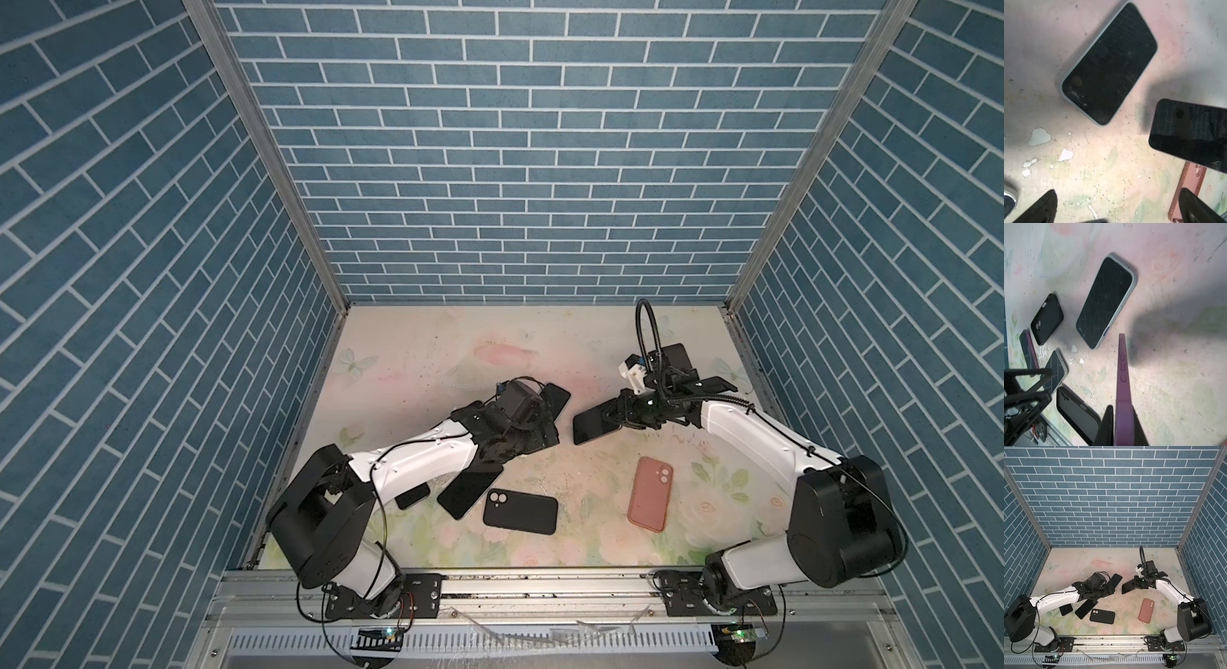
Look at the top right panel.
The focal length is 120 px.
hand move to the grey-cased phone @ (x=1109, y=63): Left 8 mm; up 78 mm; forward 108 mm
